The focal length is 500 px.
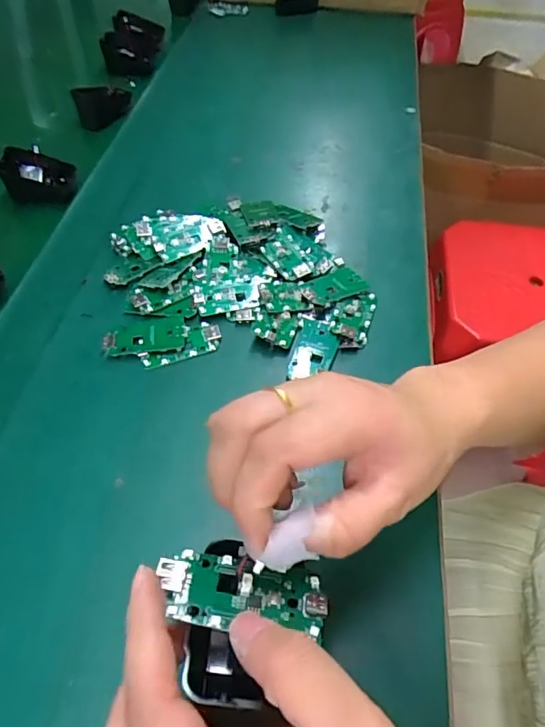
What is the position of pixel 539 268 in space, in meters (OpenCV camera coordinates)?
(0.454, -0.161, 0.848)

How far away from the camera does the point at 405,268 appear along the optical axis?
454 mm

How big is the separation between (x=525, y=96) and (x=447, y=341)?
719mm

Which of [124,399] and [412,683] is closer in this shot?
[412,683]

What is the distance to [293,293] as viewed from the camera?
0.41m

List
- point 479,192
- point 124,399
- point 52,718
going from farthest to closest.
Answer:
1. point 479,192
2. point 124,399
3. point 52,718

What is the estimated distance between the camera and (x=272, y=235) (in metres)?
0.45

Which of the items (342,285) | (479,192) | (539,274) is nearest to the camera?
(342,285)

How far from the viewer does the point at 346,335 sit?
0.39 meters

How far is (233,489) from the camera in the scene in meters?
0.18

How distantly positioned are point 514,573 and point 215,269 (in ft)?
1.02

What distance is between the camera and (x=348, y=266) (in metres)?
0.44

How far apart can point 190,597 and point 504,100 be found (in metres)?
1.27

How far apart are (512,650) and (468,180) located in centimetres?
86.6

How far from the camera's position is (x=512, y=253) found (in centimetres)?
87.2

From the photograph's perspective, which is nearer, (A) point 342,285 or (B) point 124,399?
(B) point 124,399

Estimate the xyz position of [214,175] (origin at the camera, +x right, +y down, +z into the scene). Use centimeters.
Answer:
(-6.3, -20.4, 54.2)

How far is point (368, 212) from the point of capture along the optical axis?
500mm

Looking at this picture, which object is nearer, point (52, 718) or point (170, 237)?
point (52, 718)

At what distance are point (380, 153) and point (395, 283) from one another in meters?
0.22

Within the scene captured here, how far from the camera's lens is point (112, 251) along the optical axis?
1.484 ft

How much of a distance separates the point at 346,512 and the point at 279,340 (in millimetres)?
214

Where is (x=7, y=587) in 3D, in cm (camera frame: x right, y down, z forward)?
(-15.1, 12.8, 28.4)
